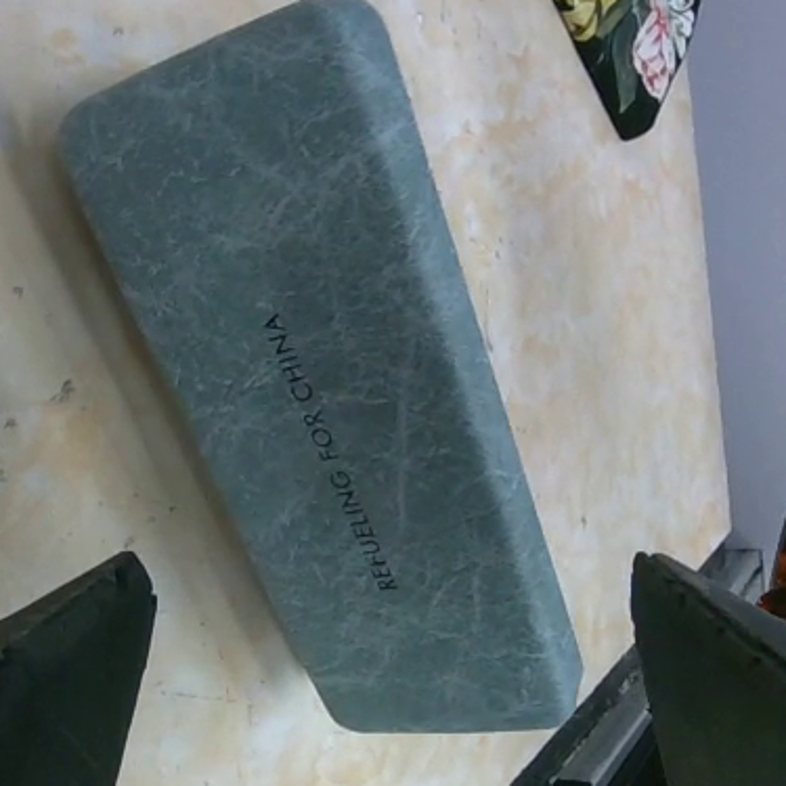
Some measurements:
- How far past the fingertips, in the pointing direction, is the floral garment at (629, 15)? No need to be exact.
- about 15 inches
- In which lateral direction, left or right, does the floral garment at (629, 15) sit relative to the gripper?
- right
